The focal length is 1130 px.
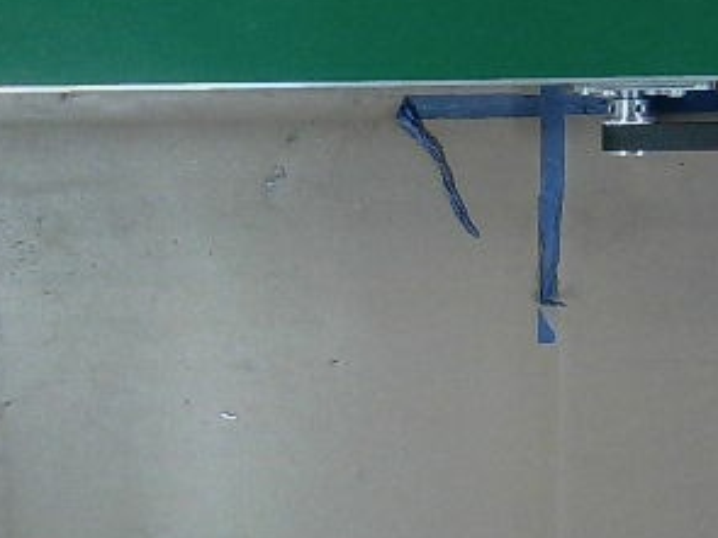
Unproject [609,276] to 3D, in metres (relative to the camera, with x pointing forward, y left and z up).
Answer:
(0.482, -0.107, -0.003)

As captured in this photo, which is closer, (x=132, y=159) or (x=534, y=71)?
(x=534, y=71)

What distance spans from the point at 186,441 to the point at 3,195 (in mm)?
134

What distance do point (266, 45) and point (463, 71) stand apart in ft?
0.23

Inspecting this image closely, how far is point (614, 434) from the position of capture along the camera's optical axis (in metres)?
0.49

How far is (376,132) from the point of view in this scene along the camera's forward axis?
18.93 inches

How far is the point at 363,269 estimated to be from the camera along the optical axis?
0.49m

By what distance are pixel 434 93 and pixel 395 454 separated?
0.16 meters

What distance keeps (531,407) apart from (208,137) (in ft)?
0.60

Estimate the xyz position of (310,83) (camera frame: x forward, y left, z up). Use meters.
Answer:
(0.409, 0.018, 0.067)

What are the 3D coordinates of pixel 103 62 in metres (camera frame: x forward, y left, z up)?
(0.414, 0.093, 0.076)

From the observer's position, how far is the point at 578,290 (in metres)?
0.48

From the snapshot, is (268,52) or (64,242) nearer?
(268,52)

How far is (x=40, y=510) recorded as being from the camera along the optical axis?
1.686ft

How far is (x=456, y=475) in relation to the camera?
1.634ft

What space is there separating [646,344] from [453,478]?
4.01 inches

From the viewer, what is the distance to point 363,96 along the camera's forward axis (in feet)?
1.57

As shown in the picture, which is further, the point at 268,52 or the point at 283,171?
the point at 283,171

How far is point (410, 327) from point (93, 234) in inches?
5.65

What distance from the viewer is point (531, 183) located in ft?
1.57

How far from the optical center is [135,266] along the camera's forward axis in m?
0.50
